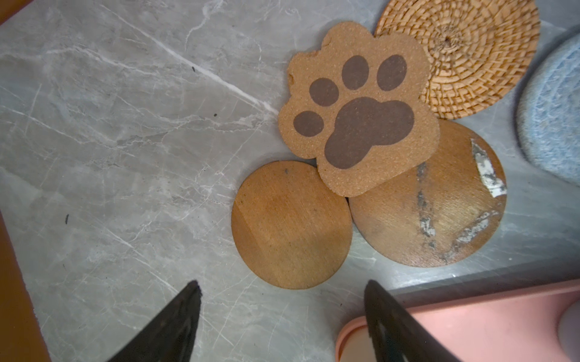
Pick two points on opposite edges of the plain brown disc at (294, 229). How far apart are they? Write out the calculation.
True size ≈ 11.1 cm
Endpoints: (245, 178), (335, 273)
Size in the image = √((335 - 245)² + (273 - 178)²) = 131 px
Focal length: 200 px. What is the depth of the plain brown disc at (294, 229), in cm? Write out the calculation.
Depth = focal length · true size / size in the image = 200 · 11.1 / 131 = 16.9 cm
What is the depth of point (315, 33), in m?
0.176
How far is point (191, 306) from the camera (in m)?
0.085
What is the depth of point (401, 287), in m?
0.178
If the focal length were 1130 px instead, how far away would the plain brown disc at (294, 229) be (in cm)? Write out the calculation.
Depth = focal length · true size / size in the image = 1130 · 11.1 / 131 = 95.7 cm
